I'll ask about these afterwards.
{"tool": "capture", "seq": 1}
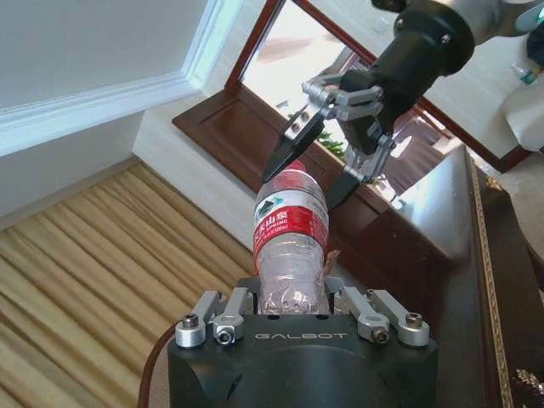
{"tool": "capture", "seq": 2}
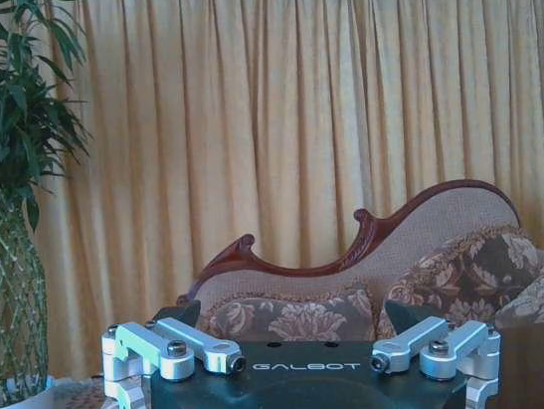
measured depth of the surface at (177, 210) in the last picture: 2.3 m.
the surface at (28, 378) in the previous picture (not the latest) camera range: 1.7 m.
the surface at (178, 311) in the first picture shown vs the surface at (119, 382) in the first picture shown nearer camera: The surface at (119, 382) in the first picture shown.
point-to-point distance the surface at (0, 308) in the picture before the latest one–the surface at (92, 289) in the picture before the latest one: 0.5 m.
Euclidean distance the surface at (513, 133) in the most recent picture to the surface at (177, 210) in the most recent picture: 2.2 m.
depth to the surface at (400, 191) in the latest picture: 2.4 m.
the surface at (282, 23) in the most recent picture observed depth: 2.4 m.
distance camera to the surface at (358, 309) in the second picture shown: 1.6 m.
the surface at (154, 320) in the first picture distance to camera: 2.3 m.
